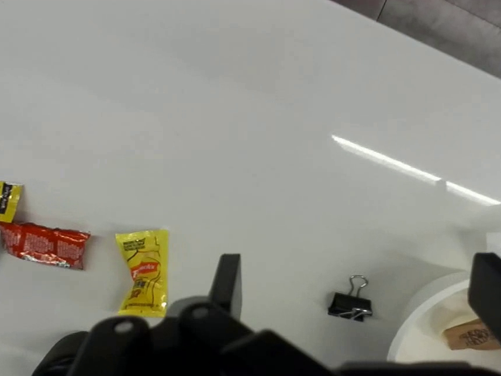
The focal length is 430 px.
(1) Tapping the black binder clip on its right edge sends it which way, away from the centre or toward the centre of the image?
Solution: toward the centre
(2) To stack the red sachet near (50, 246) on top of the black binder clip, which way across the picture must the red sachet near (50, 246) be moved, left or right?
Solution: right
